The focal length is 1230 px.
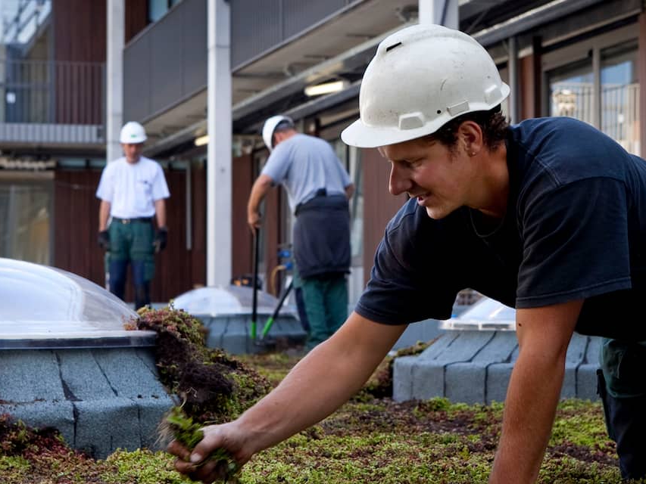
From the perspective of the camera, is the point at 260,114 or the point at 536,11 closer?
the point at 536,11

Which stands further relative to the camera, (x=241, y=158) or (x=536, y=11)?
(x=241, y=158)

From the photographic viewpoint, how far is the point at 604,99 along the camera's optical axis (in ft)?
32.8

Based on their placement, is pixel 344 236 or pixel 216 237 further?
pixel 216 237

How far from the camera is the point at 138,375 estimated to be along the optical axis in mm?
4492

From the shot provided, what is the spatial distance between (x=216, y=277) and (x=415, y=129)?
11.5 meters

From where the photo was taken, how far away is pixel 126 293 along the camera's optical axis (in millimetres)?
23423

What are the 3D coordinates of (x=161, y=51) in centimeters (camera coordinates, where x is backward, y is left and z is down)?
(-1728, 226, -267)

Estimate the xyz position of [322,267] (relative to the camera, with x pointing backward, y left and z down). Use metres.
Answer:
(-8.28, 0.00, 0.17)

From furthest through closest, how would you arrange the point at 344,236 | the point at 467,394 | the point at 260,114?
the point at 260,114 > the point at 344,236 > the point at 467,394

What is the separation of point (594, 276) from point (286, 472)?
1459 millimetres

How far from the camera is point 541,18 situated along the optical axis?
9.80 m

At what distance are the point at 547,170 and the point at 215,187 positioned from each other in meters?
11.3

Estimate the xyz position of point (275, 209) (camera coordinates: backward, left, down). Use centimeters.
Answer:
(-1975, 77, -52)

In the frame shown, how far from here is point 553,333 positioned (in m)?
2.39

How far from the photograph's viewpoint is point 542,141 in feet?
8.38

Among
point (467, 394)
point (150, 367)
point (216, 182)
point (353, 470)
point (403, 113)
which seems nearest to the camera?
point (403, 113)

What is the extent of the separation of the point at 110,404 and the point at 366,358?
1.45 m

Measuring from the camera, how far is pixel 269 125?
8890mm

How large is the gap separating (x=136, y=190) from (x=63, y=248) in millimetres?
13282

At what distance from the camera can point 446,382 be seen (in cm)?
591

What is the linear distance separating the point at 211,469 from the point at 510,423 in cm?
64

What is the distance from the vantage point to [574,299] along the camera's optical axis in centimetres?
236
